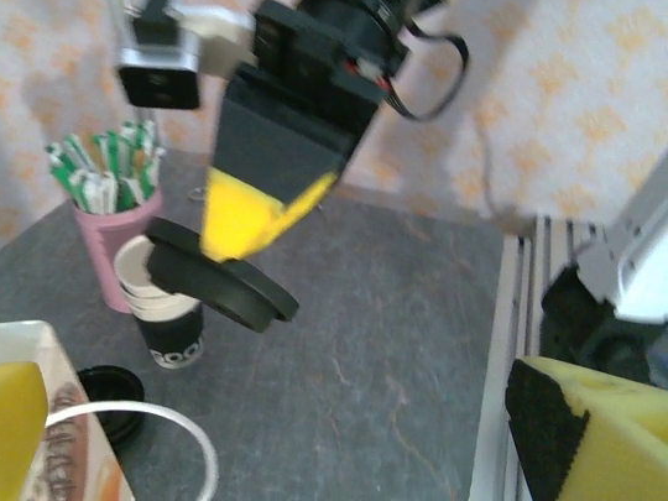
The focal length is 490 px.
### how far the round black lid from gripper fingers
Give it in mm.
roughly 127mm

